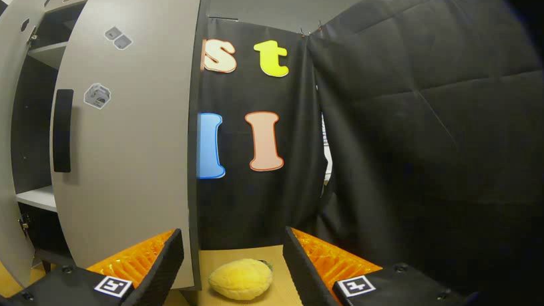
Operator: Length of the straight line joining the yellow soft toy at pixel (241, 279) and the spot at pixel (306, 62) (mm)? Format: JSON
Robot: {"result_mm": 1163}
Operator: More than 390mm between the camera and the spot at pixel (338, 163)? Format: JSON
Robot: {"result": true}
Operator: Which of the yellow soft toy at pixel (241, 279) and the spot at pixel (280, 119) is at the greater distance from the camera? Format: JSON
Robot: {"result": "spot at pixel (280, 119)"}
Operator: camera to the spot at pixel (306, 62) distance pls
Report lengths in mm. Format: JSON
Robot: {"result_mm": 1080}
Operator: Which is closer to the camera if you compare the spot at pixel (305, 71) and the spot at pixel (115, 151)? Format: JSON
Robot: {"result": "spot at pixel (115, 151)"}
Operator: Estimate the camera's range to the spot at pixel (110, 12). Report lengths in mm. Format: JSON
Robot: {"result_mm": 229}
